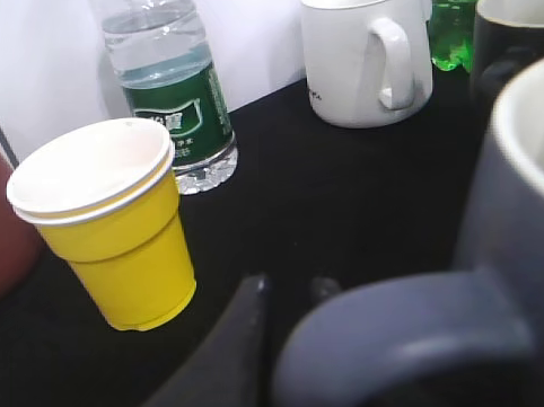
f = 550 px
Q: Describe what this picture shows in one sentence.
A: A close-up of a dark surface with a yellow disposable cup, a clear bottle with a green label, and several mugs, one of them blurry in the foreground.
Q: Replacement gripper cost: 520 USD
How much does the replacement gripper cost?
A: 520 USD
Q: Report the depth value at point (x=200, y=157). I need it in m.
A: In this image, the depth of point (x=200, y=157) is roughly 0.348 meters.
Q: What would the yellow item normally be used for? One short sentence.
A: It's used for holding drinks.
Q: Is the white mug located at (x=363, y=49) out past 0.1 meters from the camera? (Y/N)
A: Y.
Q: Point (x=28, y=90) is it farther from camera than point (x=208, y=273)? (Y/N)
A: Y.
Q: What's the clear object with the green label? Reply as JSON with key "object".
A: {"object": "water bottle"}
